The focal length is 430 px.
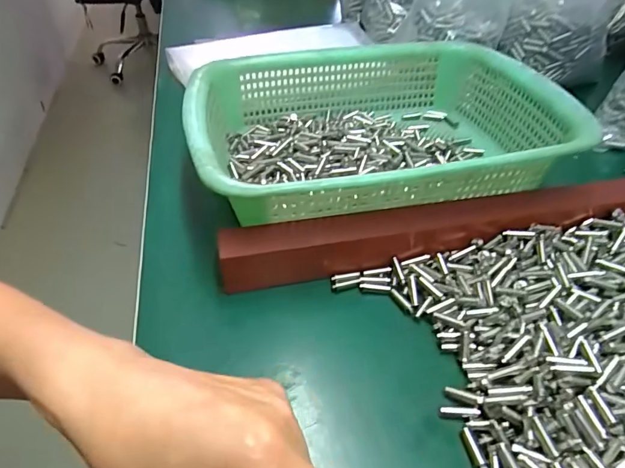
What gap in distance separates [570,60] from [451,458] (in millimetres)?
486

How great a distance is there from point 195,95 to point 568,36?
0.427 meters

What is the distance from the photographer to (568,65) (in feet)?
1.667

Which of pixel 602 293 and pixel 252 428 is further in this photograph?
pixel 602 293

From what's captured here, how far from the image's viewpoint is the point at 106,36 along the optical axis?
7.884ft

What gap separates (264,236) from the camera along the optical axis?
11.10 inches

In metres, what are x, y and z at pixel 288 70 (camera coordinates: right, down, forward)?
(-0.024, -0.163, 0.424)

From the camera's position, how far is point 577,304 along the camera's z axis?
27.5 cm

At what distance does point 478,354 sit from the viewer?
26.0cm

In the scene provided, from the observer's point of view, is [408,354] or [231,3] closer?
[408,354]

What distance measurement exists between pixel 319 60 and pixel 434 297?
27.1 centimetres

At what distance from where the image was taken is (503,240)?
311mm

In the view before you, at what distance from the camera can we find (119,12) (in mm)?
2160

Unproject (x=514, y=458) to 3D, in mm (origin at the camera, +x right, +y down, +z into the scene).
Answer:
(99, 110, 209)

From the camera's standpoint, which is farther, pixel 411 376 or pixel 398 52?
pixel 398 52

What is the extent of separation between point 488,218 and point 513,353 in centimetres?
10.5

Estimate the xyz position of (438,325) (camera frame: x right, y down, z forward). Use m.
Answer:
(0.081, 0.059, 0.275)

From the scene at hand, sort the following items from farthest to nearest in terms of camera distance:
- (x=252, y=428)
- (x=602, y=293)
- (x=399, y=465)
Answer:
(x=602, y=293)
(x=399, y=465)
(x=252, y=428)

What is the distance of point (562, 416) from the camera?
0.213 meters

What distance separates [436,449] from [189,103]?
288 mm

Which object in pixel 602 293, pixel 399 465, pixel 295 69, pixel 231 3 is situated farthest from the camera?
pixel 231 3

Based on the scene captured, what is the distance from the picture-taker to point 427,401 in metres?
0.244

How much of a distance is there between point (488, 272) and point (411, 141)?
0.159 m
